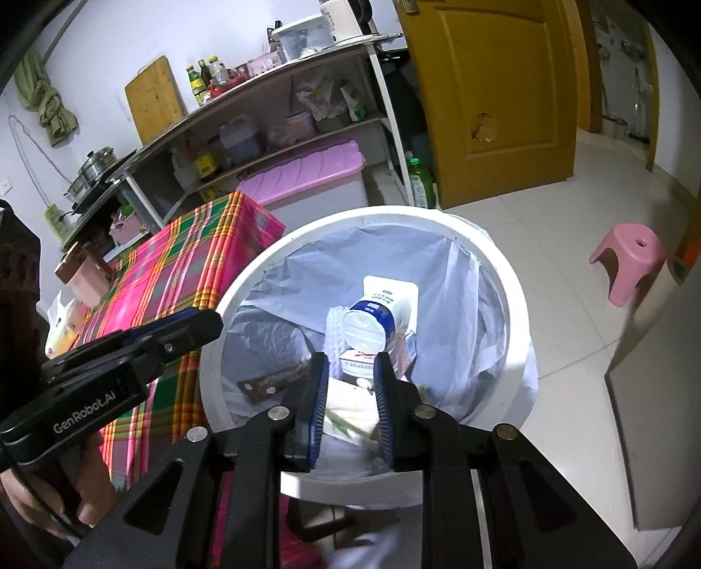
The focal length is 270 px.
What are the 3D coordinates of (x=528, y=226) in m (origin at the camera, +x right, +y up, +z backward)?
(0.703, 0.265, -0.863)

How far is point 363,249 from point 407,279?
54 mm

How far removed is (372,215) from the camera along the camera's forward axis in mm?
253

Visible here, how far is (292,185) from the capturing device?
85.2cm

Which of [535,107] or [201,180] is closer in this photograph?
[535,107]

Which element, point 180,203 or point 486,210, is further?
point 180,203

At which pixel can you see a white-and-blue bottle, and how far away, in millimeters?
[373, 322], 233 millimeters

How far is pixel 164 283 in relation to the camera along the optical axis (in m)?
0.319

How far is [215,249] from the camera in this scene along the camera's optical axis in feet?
1.055

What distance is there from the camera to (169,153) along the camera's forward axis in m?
1.005

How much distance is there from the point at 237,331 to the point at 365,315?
11.8 cm

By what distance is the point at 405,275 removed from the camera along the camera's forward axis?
10.41 inches

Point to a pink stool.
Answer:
[631, 258]

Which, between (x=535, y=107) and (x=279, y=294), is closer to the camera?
(x=279, y=294)

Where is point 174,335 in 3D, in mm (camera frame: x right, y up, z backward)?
(-88, -21, -114)

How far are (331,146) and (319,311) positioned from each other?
0.952 metres

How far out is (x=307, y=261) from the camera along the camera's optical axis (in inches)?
10.88

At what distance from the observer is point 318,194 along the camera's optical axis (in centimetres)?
86.3

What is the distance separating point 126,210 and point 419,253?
122.3 cm

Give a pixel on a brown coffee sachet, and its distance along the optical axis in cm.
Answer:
(274, 381), 22.9 cm
